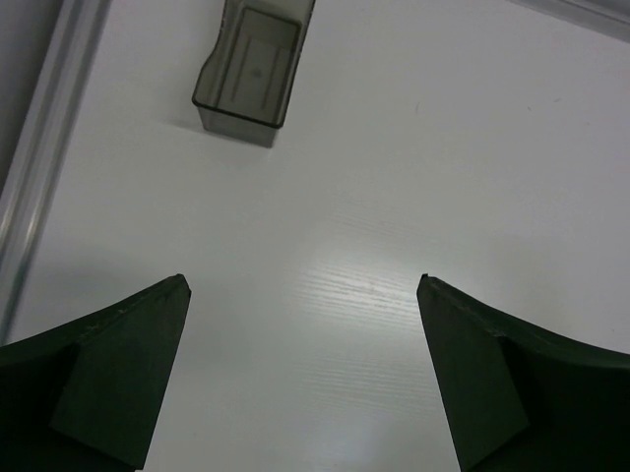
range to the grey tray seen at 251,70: 399 mm
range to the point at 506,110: 460 mm
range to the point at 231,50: 397 mm
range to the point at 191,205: 374 mm
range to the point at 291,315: 380 mm
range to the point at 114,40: 378 mm
